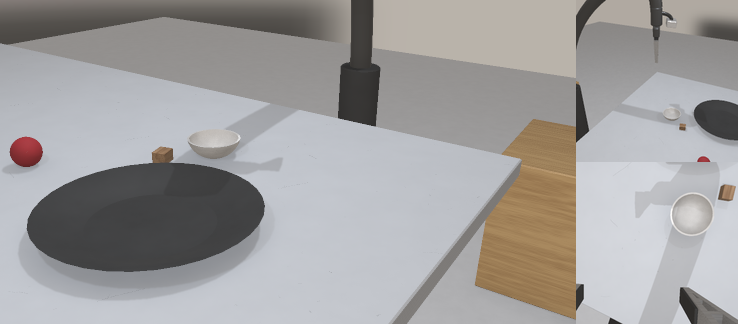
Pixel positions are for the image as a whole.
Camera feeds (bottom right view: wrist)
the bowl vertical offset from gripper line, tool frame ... 0.066 m up
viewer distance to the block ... 0.345 m
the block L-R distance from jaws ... 0.172 m to the right
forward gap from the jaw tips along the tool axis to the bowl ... 0.235 m
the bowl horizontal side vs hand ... right
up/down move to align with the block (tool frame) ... 0.104 m up
